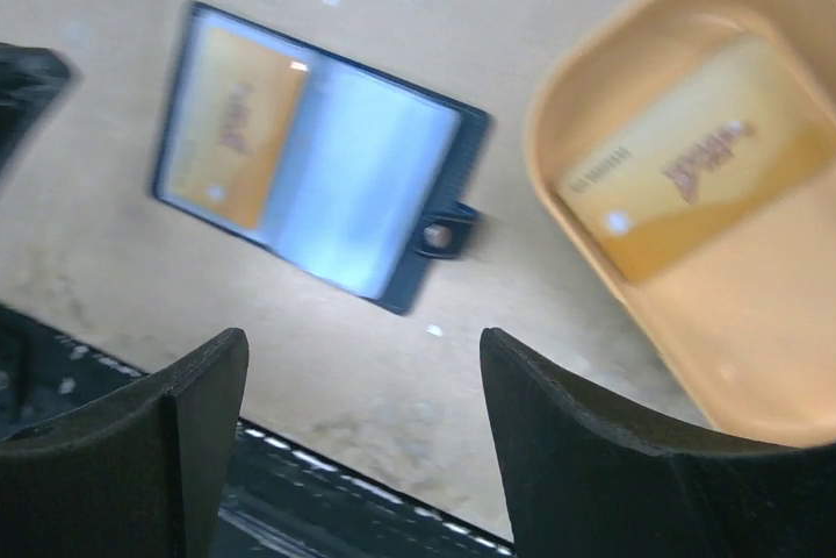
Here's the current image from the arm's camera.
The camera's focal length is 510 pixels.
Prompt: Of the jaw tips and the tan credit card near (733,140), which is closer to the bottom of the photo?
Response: the jaw tips

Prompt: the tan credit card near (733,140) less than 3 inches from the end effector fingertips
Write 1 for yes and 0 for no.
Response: 0

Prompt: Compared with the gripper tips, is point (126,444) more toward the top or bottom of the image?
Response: bottom

